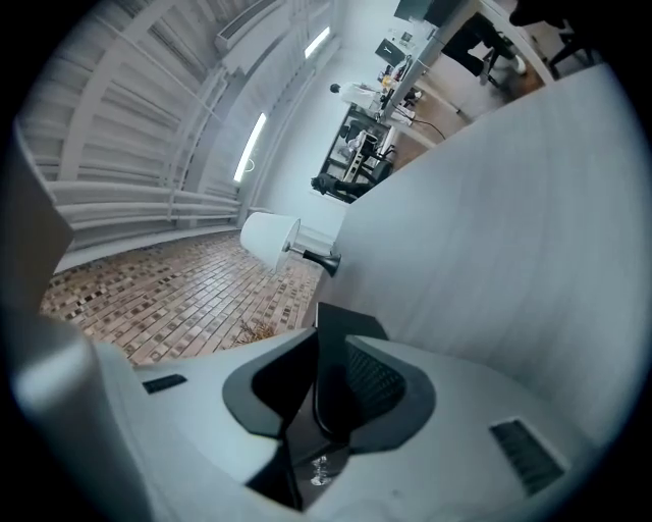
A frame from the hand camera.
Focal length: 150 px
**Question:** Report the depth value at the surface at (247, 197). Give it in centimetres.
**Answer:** 283 centimetres

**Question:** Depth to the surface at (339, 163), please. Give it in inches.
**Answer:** 132 inches

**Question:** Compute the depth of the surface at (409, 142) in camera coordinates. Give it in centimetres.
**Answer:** 206 centimetres

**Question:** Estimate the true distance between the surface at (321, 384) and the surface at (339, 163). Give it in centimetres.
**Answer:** 403 centimetres

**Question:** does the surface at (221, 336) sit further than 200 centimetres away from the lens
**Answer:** no

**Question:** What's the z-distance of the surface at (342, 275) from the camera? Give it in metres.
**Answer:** 0.45 metres

